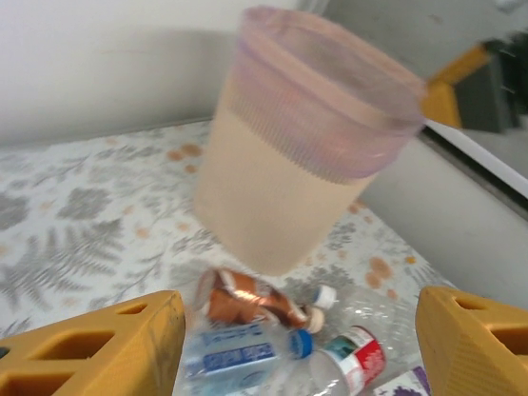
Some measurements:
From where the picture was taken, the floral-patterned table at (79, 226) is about 47.3 cm away.
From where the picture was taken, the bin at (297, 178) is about 43.0 cm away.
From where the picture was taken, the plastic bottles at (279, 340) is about 43.3 cm away.
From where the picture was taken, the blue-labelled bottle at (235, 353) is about 37.3 cm away.
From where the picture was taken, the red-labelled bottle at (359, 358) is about 41.9 cm away.
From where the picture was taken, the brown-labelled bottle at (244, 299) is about 43.0 cm away.
